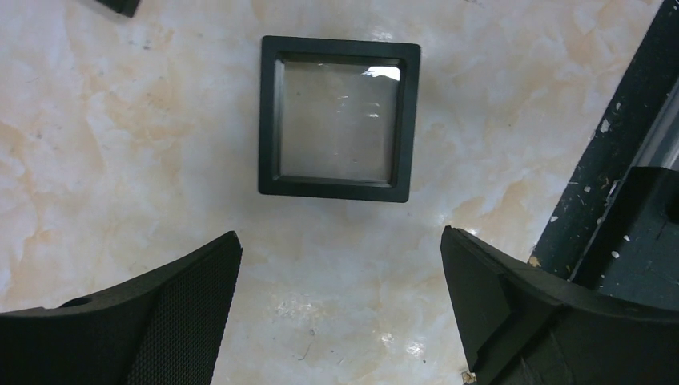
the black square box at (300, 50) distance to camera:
14.8 cm.
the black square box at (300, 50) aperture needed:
6.9 cm.
